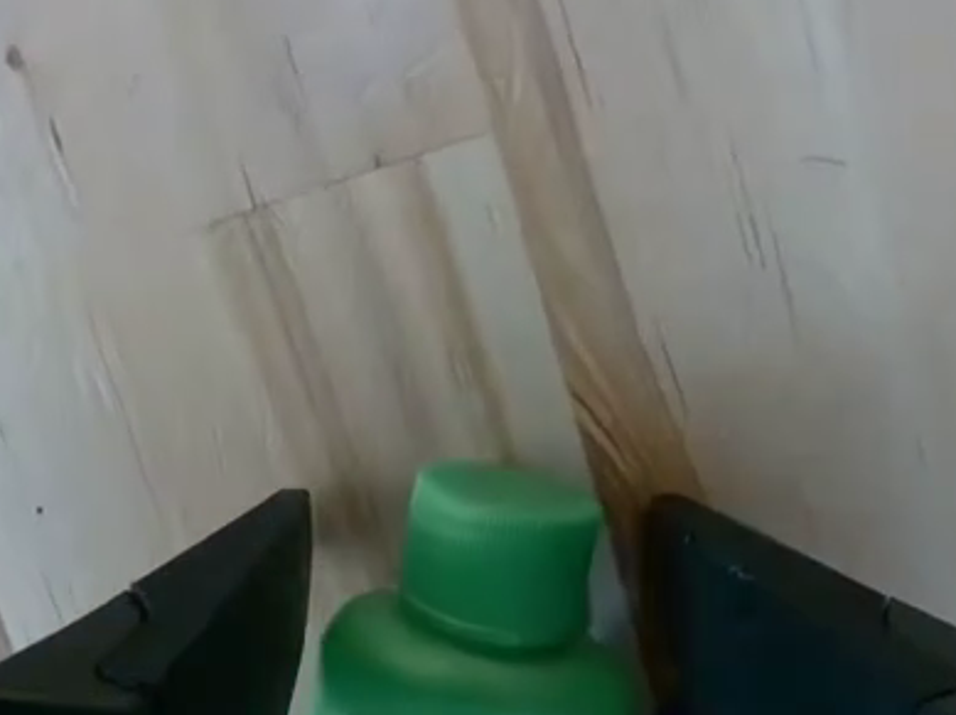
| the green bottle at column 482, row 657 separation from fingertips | 2.5 cm |
